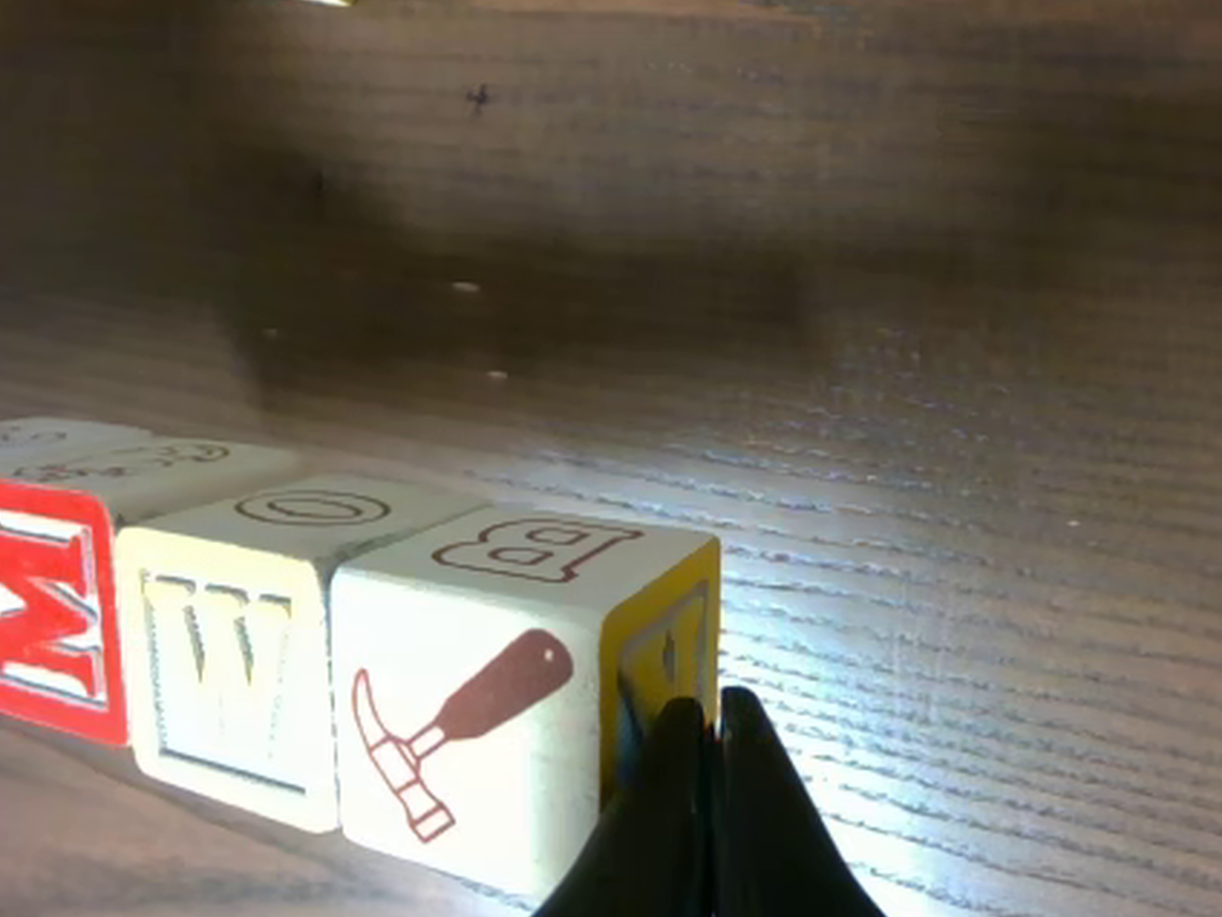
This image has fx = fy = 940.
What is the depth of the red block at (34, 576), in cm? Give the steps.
True size: about 3.0 cm
Edge pixels: (28, 486), (44, 725)
Size in pixels = sqrt((44 - 28)^2 + (725 - 486)^2) = 240 px
Distance = focal length * true size / size in pixels = 940 * 3.0 / 240 = 11.8 cm
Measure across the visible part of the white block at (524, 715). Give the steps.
True size: about 4.1 cm
Edge pixels: (524, 511), (524, 892)
Size in pixels = 892 - 511 = 381 px
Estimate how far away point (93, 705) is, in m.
0.11
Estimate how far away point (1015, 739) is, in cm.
16.2
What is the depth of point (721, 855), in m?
0.06
